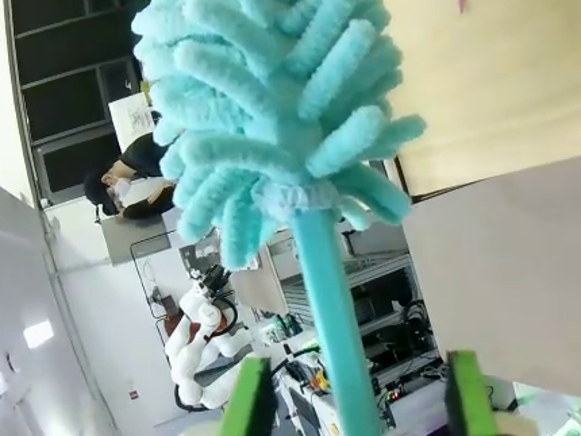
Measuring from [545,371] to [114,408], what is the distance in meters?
6.432

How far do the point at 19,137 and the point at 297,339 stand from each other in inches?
208.23

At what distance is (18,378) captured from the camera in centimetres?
334.6

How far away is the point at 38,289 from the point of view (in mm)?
5148

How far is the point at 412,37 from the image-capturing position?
318 mm

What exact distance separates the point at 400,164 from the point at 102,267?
21.611 ft

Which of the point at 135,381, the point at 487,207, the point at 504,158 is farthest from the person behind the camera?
the point at 135,381

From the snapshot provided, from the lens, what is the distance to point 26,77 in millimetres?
5986

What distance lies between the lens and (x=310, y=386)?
2614 mm

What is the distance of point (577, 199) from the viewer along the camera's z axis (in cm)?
59.5

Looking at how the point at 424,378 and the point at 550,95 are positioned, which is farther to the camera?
the point at 424,378

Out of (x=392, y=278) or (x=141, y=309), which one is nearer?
(x=392, y=278)

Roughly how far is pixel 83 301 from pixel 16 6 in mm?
4148

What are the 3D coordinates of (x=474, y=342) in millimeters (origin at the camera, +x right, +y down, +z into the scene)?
(373, 253, 922)

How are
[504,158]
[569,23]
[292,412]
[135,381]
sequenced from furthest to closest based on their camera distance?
[135,381]
[292,412]
[504,158]
[569,23]

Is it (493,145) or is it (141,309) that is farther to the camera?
(141,309)

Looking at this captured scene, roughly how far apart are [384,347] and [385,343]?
0.040 m

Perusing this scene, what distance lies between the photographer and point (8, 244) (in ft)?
14.648

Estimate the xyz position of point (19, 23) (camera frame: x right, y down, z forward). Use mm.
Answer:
(-3754, -2662, 5625)

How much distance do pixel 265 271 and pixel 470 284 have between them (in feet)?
5.076

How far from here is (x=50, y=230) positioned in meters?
6.323

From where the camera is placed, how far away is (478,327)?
896mm

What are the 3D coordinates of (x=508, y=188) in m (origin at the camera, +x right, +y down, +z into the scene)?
(0.345, -0.051, 0.722)
